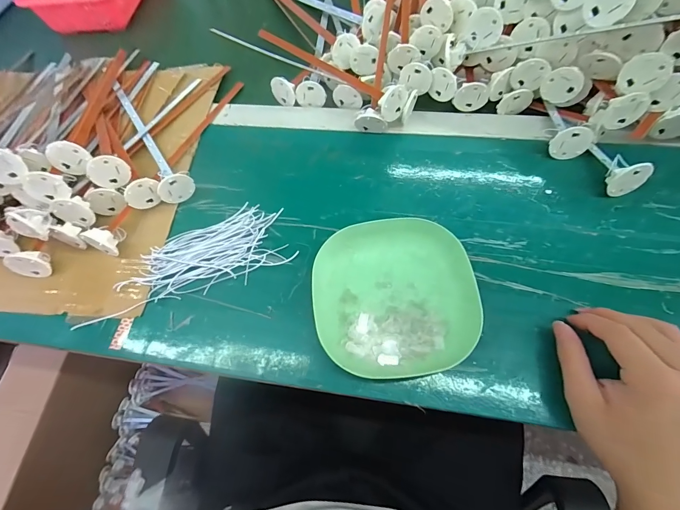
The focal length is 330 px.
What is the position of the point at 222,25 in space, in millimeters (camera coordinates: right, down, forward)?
(-234, -458, 658)

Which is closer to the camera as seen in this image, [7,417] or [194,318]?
[194,318]

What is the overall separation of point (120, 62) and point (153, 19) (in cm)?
19.6

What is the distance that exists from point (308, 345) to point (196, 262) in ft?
0.49

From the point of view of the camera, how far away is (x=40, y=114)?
459 millimetres

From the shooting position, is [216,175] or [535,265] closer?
[535,265]

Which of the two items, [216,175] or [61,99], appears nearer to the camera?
[216,175]

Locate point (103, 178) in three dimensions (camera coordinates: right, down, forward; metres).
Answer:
(-0.258, -0.084, 0.359)

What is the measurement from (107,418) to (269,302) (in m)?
0.88

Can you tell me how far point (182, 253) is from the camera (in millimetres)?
353

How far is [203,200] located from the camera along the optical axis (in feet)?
1.28

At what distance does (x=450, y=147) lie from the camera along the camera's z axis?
0.39 m

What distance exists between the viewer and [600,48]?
13.27 inches

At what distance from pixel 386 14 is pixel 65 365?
0.99m

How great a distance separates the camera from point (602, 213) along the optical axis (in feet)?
1.11

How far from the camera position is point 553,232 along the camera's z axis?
333mm

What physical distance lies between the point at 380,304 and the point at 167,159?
0.31 metres

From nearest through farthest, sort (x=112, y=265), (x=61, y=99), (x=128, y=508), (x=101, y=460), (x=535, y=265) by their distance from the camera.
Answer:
1. (x=535, y=265)
2. (x=112, y=265)
3. (x=128, y=508)
4. (x=61, y=99)
5. (x=101, y=460)

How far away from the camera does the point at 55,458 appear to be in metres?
0.77

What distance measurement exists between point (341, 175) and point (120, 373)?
0.90 metres

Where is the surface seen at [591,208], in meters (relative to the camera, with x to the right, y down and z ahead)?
(0.260, -0.048, 0.341)

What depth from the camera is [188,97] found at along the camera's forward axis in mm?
458

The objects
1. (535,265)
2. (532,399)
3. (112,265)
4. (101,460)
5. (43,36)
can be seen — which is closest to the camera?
(532,399)
